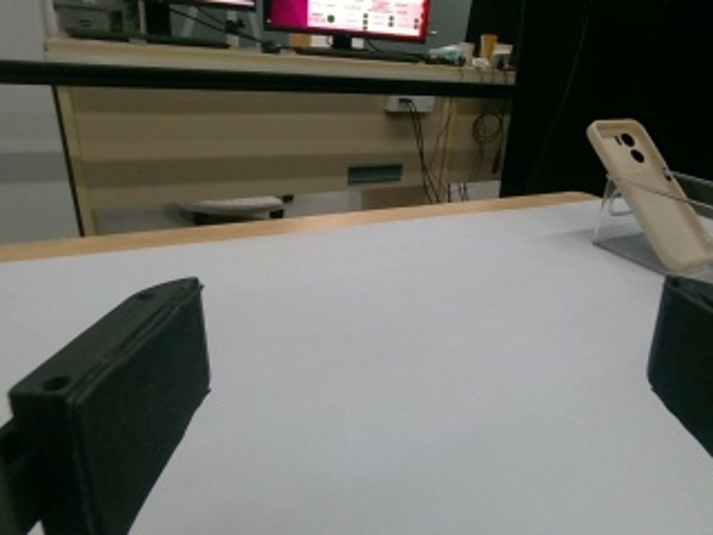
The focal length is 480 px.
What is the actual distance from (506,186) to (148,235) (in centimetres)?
135.0

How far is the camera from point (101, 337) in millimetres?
71

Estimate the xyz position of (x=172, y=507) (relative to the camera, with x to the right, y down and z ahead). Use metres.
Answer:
(-0.071, 0.093, 0.188)

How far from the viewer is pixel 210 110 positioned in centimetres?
138.1

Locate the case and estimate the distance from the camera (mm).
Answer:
[651,195], 462 mm

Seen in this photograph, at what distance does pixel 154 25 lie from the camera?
165.1 centimetres

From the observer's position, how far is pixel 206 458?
211mm

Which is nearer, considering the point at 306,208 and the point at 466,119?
the point at 466,119

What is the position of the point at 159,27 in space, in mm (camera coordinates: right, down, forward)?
(-671, -818, 1658)

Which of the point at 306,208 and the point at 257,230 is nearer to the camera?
the point at 257,230

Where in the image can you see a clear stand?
(616, 219)

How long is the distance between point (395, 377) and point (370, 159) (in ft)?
4.772

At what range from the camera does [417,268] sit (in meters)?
0.410

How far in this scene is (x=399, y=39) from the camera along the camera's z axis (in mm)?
1814

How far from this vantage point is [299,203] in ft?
7.416

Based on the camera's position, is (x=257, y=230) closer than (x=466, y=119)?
Yes

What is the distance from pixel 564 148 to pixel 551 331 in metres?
1.360

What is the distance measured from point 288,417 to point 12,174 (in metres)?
1.312

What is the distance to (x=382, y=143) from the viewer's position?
1650mm
